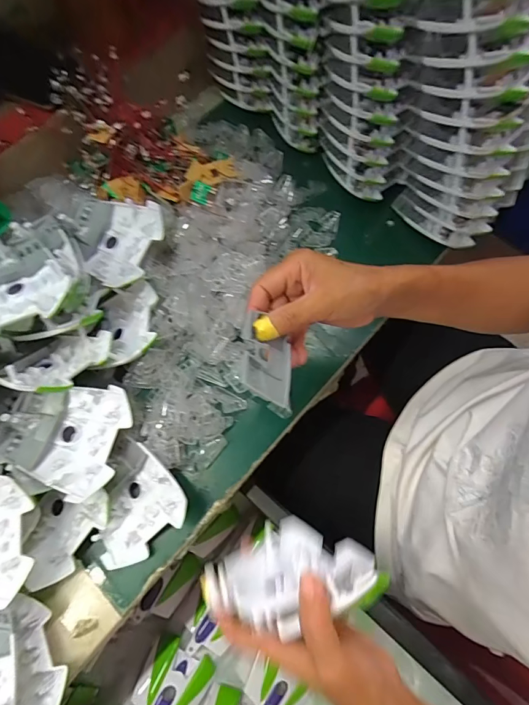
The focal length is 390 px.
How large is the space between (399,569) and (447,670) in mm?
95

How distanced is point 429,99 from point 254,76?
27.6 centimetres

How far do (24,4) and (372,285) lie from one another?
1.791 ft

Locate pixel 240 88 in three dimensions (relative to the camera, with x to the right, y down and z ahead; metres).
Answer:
(-0.034, -0.373, 0.544)

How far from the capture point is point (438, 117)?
36.0 cm

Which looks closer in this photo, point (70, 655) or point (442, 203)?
point (70, 655)

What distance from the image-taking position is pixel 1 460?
35.0 cm

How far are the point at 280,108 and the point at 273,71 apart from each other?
0.042m

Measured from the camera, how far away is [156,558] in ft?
1.217

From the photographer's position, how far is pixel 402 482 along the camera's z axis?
458 millimetres

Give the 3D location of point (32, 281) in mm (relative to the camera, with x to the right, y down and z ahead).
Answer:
(-219, -67, 363)

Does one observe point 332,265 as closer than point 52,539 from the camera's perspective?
Yes

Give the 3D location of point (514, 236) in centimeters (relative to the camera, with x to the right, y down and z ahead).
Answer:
(74.0, -34.2, 113.9)

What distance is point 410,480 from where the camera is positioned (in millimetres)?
448

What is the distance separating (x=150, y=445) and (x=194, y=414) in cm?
5.3

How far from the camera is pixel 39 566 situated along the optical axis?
0.352m

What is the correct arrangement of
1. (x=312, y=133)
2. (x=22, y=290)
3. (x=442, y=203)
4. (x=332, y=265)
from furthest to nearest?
1. (x=312, y=133)
2. (x=442, y=203)
3. (x=22, y=290)
4. (x=332, y=265)

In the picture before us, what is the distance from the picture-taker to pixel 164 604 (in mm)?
562

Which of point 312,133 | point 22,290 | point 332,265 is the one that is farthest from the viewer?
point 312,133

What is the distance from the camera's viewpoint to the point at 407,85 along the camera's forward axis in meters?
0.381

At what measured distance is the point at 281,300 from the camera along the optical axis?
33.1 cm

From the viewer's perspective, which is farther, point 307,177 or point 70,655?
point 307,177

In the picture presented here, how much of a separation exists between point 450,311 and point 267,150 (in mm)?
348
